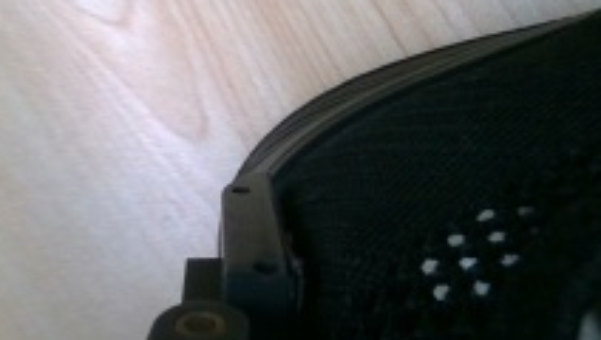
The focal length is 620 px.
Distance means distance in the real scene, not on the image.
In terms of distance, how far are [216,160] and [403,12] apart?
0.060m

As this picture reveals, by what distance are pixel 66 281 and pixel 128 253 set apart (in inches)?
0.83

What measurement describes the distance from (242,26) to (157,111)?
0.032 metres

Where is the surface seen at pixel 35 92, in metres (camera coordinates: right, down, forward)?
(-0.073, -0.021, 0.163)

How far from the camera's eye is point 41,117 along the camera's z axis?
164mm

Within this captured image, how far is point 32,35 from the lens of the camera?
6.36 inches

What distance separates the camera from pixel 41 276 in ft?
0.560

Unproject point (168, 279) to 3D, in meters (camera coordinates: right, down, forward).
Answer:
(-0.037, 0.030, 0.169)

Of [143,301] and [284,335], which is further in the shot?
[143,301]

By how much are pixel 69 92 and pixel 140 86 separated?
0.066 feet

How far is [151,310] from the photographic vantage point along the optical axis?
0.170 m

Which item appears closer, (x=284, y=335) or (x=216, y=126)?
(x=284, y=335)

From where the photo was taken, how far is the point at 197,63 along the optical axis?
6.31 inches

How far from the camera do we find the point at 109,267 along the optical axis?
16.9cm

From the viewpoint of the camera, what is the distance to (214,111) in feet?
0.531

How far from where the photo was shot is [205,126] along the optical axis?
0.162 meters

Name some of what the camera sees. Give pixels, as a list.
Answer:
- shoe (562, 165)
